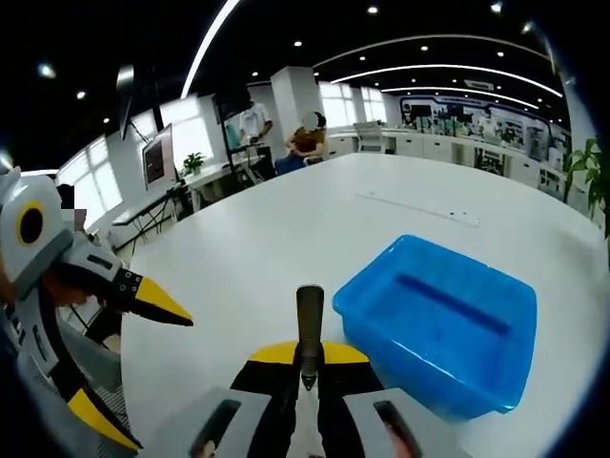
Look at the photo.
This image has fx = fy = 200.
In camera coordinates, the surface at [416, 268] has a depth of 8.1 inches.
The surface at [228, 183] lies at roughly 83.5 inches from the camera.
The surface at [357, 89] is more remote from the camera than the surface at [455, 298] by 167.1 inches.
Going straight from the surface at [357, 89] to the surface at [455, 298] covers 245.6 inches.
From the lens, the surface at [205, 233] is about 18.8 inches away.
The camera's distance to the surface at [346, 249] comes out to 12.2 inches.
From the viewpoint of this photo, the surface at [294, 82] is 125.6 inches away.
